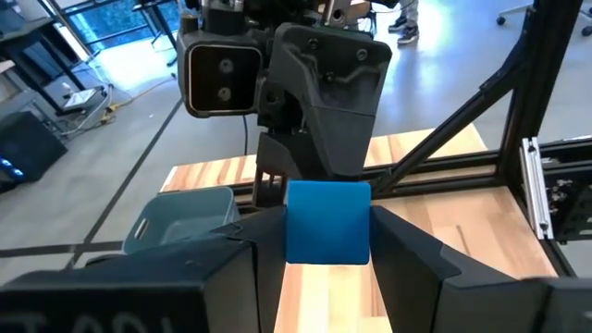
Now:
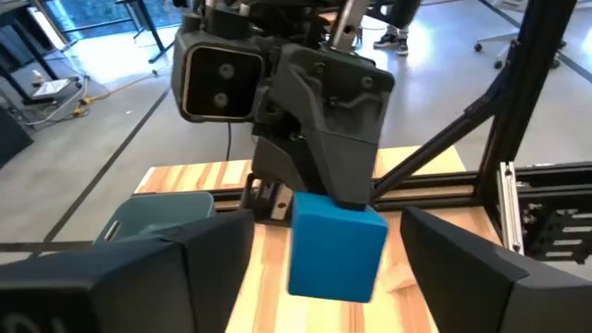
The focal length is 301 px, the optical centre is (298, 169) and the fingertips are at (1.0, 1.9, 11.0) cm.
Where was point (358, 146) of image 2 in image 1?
[354, 119]
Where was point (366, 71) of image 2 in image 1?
[360, 43]
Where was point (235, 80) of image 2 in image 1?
[235, 74]
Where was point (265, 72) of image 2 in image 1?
[264, 64]
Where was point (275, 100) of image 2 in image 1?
[272, 84]
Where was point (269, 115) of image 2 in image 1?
[270, 104]
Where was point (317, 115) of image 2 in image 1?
[312, 90]
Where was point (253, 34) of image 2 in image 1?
[250, 28]
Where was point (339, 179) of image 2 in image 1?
[334, 154]
